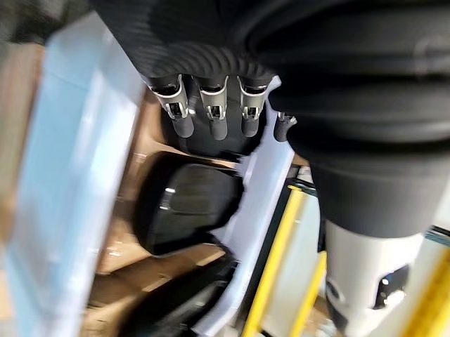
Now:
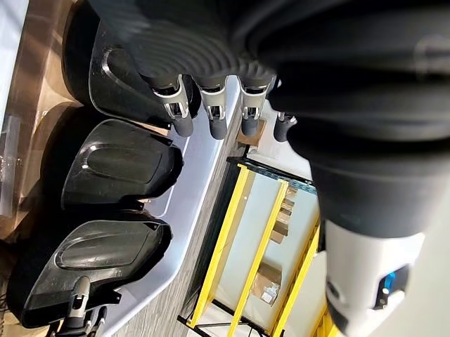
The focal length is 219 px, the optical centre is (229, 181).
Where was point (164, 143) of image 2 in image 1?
[229, 174]
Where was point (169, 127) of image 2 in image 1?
[237, 160]
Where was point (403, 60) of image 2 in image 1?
on the gripper
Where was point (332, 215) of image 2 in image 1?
on the gripper
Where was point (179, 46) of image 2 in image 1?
on the gripper
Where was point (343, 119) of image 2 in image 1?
on the gripper
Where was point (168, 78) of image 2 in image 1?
on the gripper
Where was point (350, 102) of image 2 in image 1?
on the gripper
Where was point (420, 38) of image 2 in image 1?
on the gripper
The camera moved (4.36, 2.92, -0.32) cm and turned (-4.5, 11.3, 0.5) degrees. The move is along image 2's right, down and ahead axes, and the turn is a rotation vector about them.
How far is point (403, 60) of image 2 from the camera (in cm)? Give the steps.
Same point in image 1: it moves with the camera, so can't triangulate
Depth by eye ≈ 4.2 cm
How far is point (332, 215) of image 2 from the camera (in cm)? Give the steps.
Same point in image 1: it moves with the camera, so can't triangulate
Depth by eye ≈ 6.3 cm
